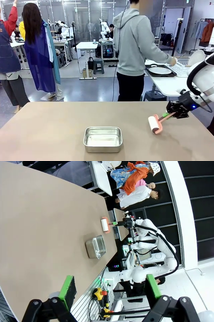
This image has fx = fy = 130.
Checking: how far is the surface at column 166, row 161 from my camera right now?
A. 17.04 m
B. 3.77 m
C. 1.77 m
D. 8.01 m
B. 3.77 m
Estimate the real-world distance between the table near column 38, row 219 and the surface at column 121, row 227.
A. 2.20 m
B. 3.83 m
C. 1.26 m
A. 2.20 m
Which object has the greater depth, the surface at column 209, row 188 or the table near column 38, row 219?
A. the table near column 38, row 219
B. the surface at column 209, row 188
B. the surface at column 209, row 188
